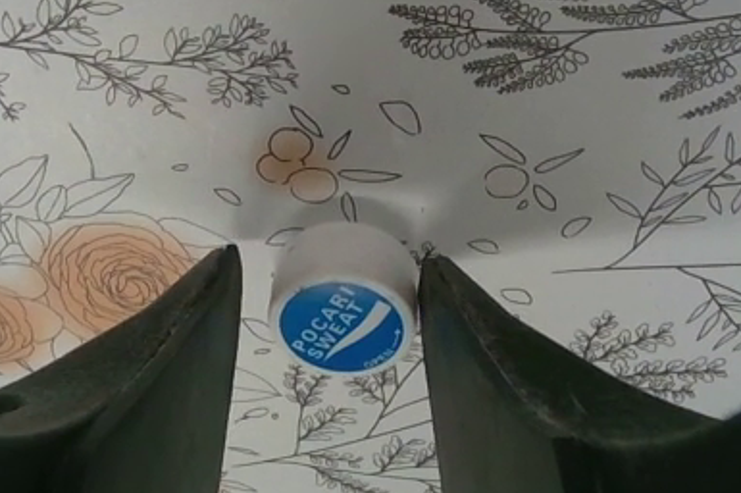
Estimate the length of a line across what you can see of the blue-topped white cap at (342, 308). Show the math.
Physical size ≈ 3.0 cm
Endpoints: (340, 374), (345, 224)
Size in the image = sqrt((345 - 340)^2 + (374 - 224)^2) = 150 px
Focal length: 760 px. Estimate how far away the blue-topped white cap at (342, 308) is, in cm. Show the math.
Depth = focal length * physical size / size in the image = 760 * 3.0 / 150 = 15.2 cm
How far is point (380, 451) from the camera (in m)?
0.192
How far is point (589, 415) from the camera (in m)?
0.071
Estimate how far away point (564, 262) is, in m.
0.153
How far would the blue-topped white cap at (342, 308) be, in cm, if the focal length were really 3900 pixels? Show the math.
Depth = focal length * physical size / size in the image = 3900 * 3.0 / 150 = 78.0 cm
